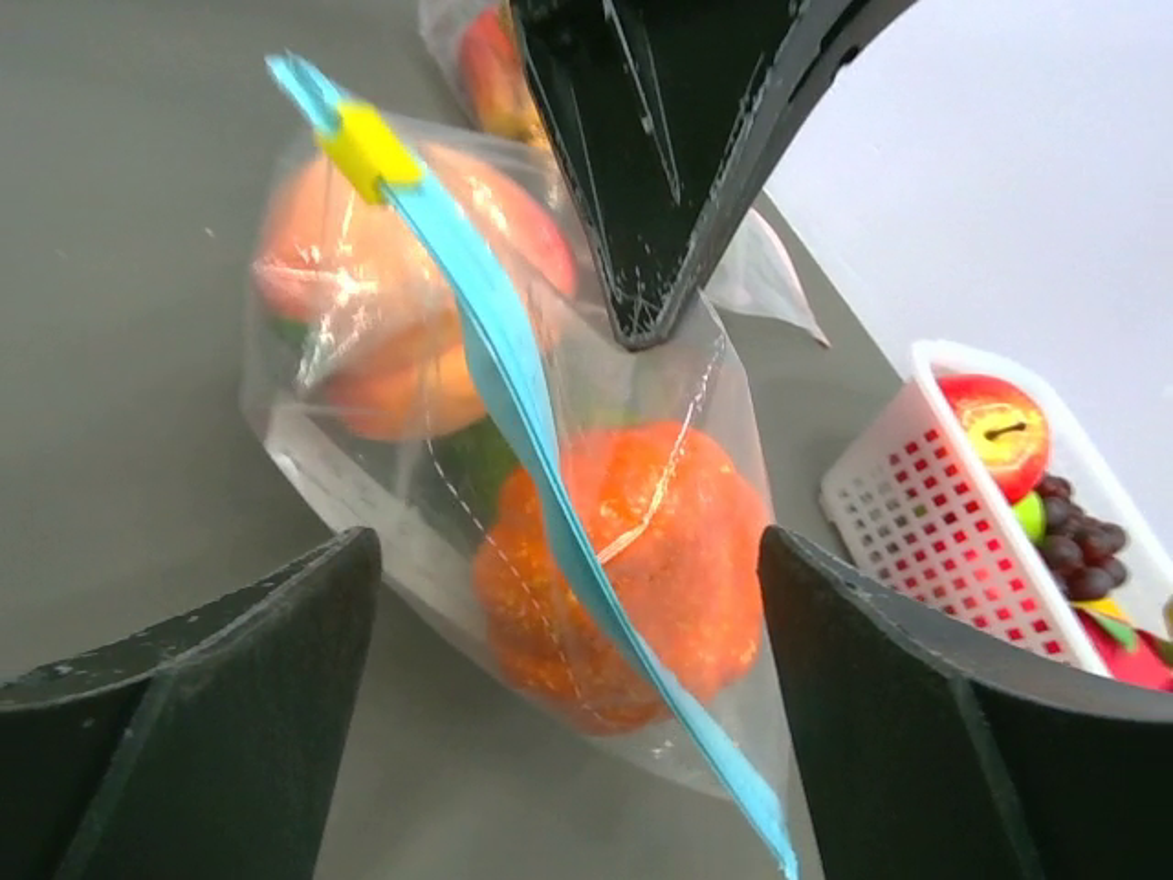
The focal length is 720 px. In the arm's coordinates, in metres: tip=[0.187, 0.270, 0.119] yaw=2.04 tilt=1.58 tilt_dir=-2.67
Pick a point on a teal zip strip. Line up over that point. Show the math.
Teal zip strip: at (523, 413)
Spot straight below the gripper: (352, 703)
Offset right in the picture: about -0.028 m (measured parallel to the ground, though from here the point appears right of the landing spot)
Offset up in the picture: about 0.003 m
Picture right, in the arm's axes = (cos(yaw), sin(yaw)) = (cos(2.04), sin(2.04)) = (-0.452, 0.892)
Picture up, in the arm's axes = (-sin(yaw), cos(yaw)) = (-0.892, -0.452)
Move = offset right * picture right + offset up * picture up = -0.028 * (-0.452, 0.892) + 0.003 * (-0.892, -0.452) = (0.010, -0.026) m
Goal = tip + move = (0.187, 0.270) + (0.010, -0.026) = (0.197, 0.244) m
Length of the move = sqrt(0.010^2 + (-0.026)^2) = 0.028 m
Lined up already (within 0.02 m)? 0.028 >= 0.02, so no
